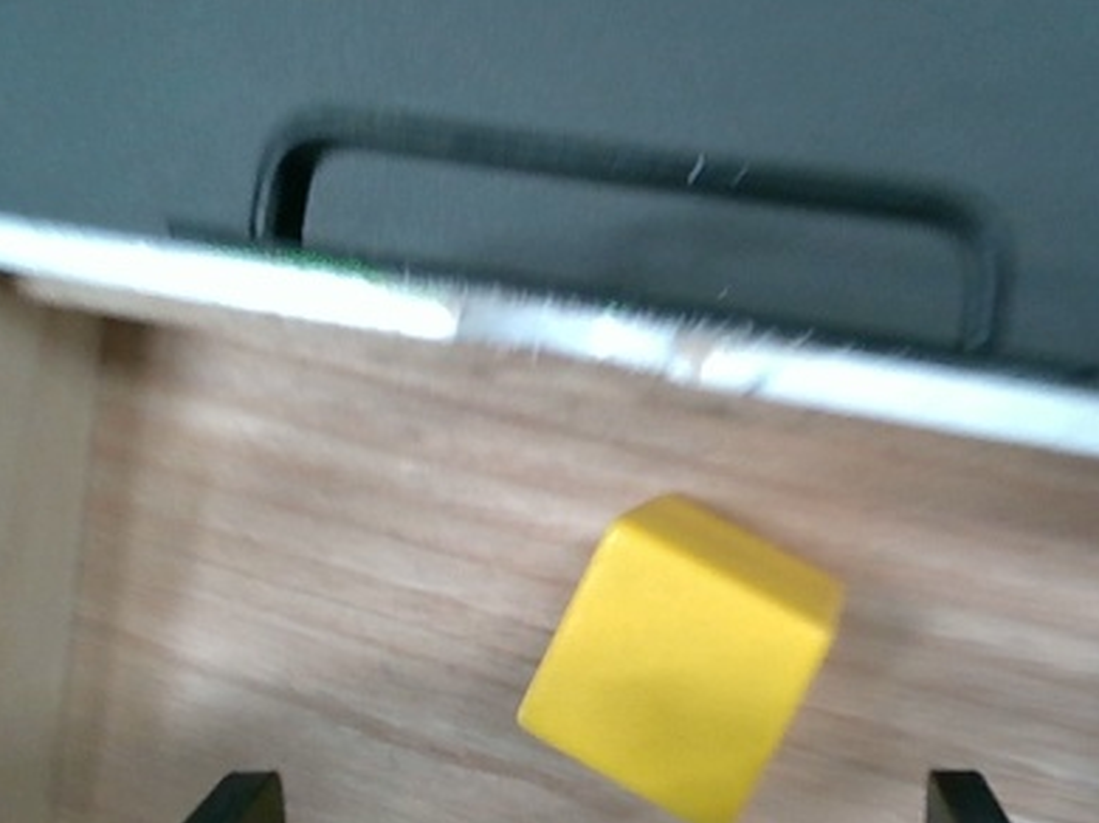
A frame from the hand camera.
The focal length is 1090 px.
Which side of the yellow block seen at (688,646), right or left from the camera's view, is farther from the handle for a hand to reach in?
right
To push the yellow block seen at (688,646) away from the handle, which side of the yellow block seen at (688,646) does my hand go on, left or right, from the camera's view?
left
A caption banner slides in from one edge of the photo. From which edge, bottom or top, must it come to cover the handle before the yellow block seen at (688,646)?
top
